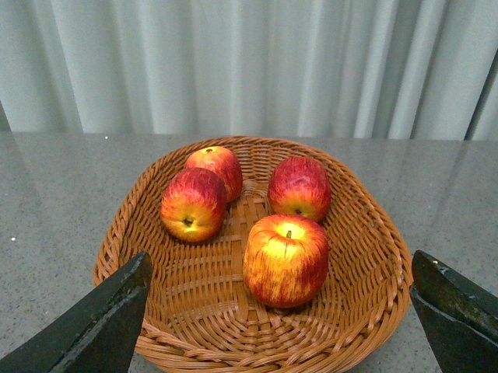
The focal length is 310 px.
Out of the brown wicker basket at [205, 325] and the red apple at [299, 186], the TCP is closer to the brown wicker basket.
